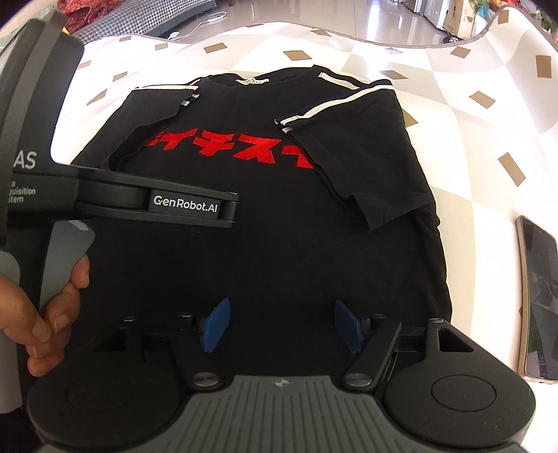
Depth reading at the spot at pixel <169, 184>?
11.3 centimeters
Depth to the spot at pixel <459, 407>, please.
3.9 centimeters
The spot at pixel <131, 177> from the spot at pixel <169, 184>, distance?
1.9 centimeters
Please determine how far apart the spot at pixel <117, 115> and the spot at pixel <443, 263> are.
41.6 centimeters
